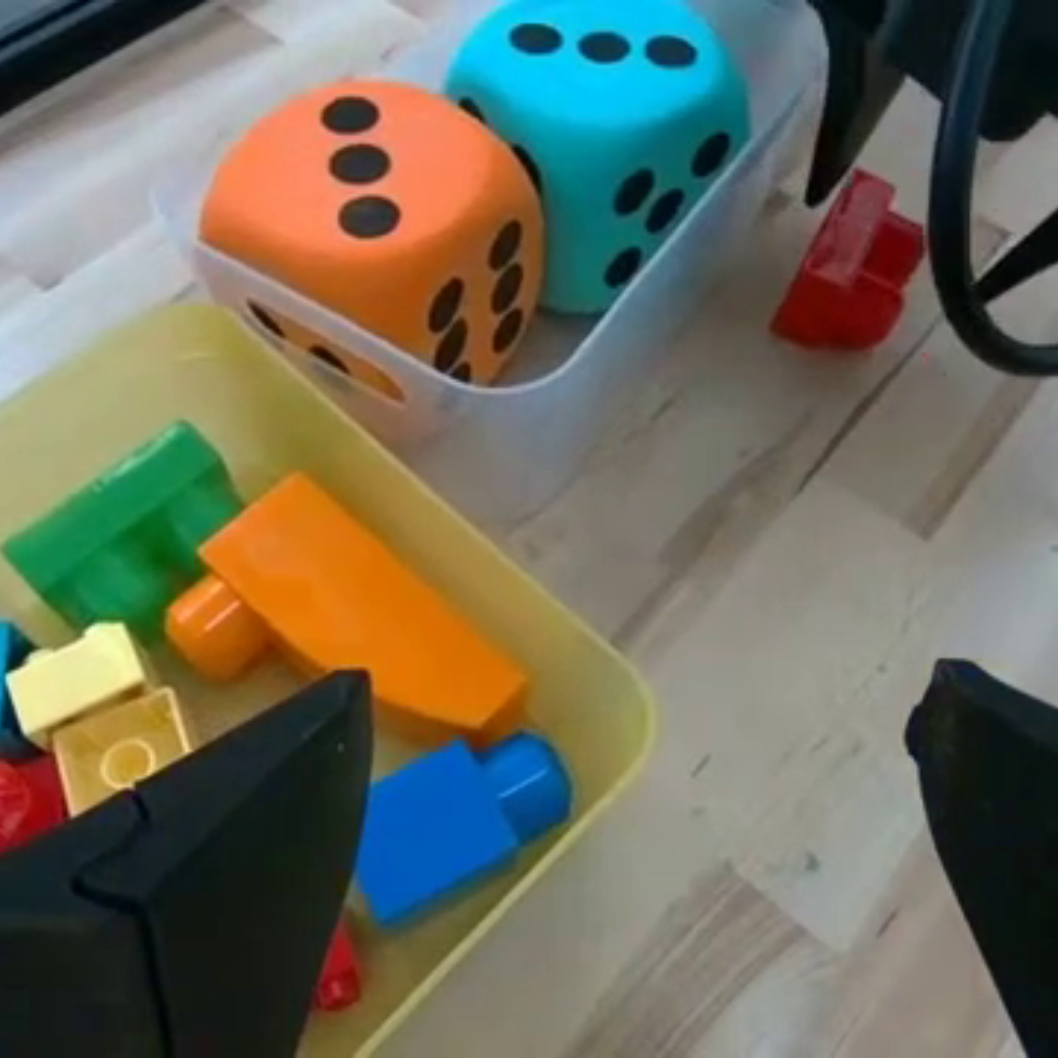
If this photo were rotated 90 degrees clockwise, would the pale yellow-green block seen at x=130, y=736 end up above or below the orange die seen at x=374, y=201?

Above

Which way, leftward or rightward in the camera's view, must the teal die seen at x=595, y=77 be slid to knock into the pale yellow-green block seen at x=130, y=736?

Leftward

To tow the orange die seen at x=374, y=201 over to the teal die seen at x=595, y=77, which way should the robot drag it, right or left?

Right

